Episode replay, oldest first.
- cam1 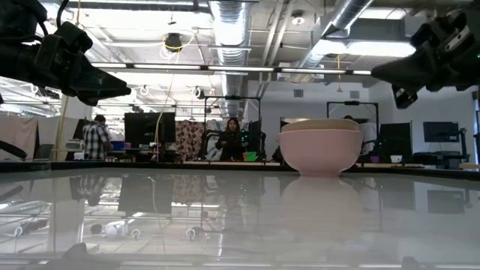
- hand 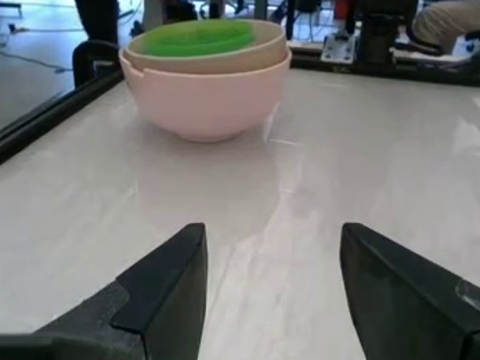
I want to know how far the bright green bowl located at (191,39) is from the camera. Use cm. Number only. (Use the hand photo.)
51.6
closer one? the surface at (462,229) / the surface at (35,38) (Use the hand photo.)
surface at (462,229)
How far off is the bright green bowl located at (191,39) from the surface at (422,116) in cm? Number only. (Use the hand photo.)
32.5
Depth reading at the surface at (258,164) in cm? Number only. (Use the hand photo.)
46.9
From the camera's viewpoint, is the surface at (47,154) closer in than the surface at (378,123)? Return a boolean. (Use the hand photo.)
True
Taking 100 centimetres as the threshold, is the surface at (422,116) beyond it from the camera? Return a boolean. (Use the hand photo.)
False
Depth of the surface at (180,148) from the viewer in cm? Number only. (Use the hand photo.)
48.9
